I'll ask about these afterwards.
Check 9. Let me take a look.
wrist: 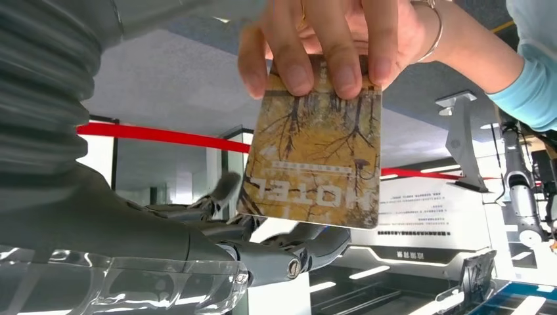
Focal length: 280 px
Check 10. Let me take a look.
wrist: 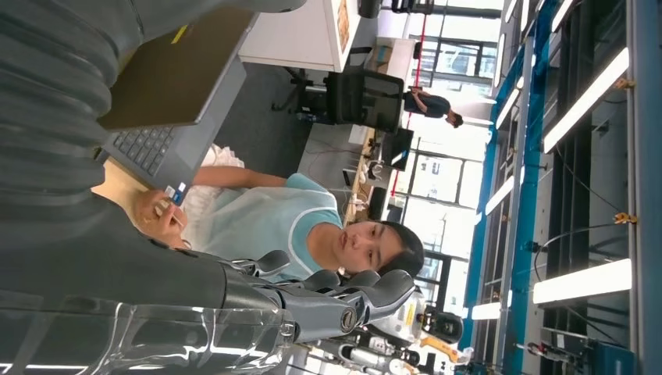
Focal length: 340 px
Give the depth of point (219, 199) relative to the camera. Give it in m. 1.0 metres
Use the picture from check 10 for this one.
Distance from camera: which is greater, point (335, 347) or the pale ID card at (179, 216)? point (335, 347)
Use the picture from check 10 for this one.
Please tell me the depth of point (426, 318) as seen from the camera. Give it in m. 1.9 metres
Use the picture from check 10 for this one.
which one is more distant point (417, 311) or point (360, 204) point (360, 204)
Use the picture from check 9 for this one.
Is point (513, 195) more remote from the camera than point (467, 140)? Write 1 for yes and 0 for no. 0
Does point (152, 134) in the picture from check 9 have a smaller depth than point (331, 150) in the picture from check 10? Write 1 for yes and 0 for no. 1
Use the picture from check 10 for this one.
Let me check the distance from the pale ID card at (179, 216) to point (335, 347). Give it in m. 1.6 metres
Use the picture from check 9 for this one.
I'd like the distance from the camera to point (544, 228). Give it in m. 1.3 metres
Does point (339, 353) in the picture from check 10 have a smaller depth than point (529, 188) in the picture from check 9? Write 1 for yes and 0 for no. 0
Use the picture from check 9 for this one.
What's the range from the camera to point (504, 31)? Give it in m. 1.6 metres
